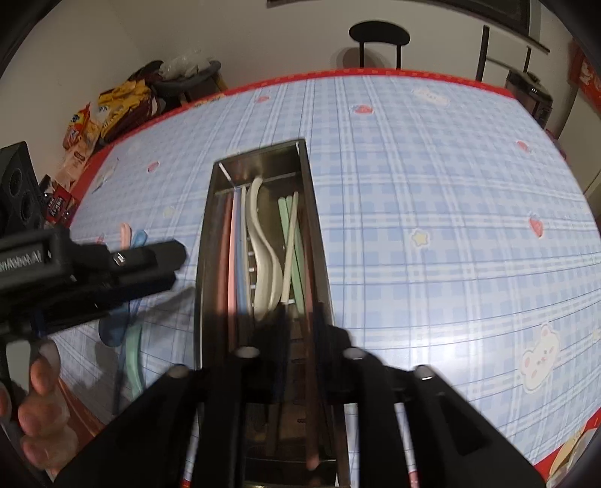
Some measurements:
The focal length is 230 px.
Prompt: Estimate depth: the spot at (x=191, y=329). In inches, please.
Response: around 7.4 inches

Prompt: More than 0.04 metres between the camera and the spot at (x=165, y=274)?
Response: yes

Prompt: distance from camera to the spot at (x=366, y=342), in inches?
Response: around 6.1 inches

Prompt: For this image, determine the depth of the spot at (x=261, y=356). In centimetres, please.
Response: around 7.6 centimetres

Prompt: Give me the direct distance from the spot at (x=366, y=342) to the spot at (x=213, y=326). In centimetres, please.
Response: around 11.4 centimetres

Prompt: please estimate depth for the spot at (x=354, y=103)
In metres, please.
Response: around 0.286 metres

